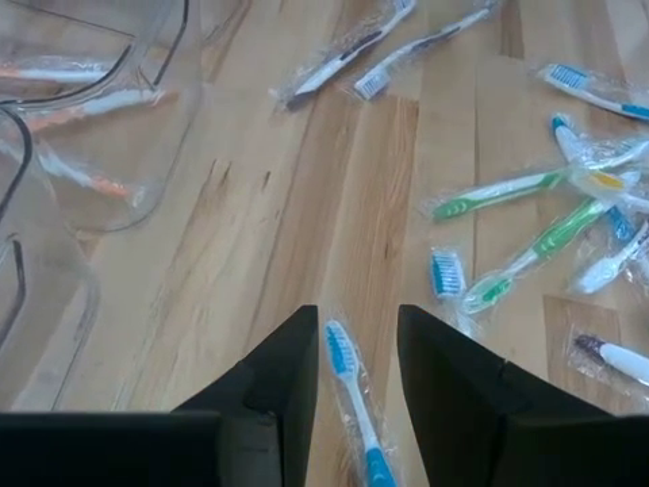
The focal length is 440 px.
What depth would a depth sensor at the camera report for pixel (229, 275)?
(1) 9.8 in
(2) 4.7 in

(1) 9.8 in

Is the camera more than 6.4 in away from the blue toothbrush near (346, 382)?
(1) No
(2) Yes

(2) Yes

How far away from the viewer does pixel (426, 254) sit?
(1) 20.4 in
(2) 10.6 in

(2) 10.6 in

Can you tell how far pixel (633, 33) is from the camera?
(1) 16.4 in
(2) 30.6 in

(1) 16.4 in

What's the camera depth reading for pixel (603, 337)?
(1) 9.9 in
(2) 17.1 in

(1) 9.9 in

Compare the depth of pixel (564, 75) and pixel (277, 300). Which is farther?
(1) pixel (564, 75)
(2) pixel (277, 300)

(1) pixel (564, 75)

